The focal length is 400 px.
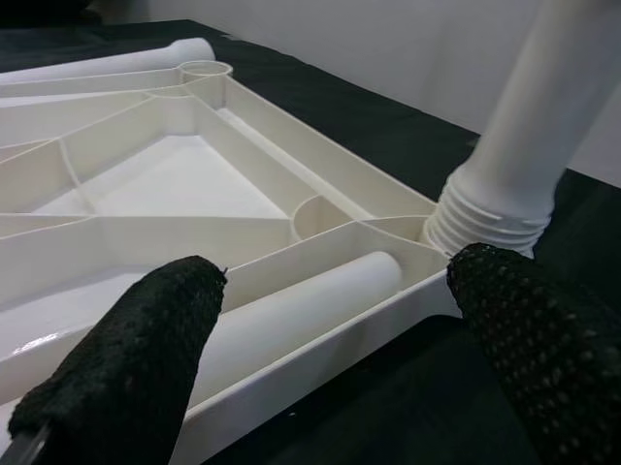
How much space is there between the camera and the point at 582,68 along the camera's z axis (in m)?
0.143

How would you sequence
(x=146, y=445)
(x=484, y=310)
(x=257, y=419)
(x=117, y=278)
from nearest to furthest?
1. (x=146, y=445)
2. (x=484, y=310)
3. (x=257, y=419)
4. (x=117, y=278)

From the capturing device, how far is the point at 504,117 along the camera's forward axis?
0.169 m

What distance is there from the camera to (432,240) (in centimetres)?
20.4

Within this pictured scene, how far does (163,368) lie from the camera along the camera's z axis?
66mm

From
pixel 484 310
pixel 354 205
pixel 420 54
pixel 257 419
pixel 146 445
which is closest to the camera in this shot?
pixel 146 445

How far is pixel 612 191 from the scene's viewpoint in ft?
1.142

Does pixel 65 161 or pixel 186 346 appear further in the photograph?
pixel 65 161

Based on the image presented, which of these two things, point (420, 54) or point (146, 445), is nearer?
point (146, 445)

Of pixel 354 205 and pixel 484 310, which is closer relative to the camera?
pixel 484 310

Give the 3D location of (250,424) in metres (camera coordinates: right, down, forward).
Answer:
(-0.021, 0.067, 0.136)

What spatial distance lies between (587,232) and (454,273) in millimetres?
248

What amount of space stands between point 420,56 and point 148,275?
0.472 metres

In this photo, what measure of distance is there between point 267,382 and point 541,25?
0.165m

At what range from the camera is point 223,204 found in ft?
0.847

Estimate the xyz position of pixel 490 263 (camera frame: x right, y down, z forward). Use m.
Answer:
(0.039, 0.007, 0.085)

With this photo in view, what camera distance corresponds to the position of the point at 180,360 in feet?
0.236

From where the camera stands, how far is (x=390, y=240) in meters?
0.196

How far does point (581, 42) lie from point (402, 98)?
0.376 meters

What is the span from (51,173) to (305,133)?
0.575ft

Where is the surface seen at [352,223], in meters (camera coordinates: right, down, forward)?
(0.021, -0.004, 0.199)

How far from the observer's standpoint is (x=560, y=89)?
0.490 ft

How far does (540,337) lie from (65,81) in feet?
1.256
